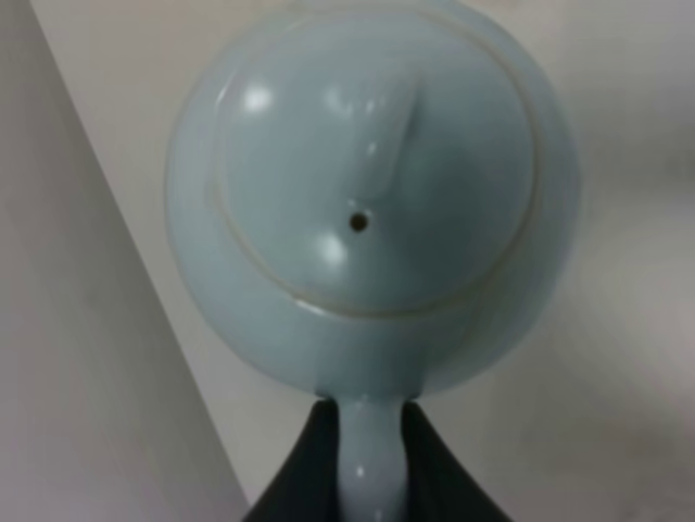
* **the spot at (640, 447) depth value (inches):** 7
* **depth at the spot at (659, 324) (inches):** 7
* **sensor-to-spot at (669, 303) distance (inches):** 7
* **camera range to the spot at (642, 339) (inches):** 7
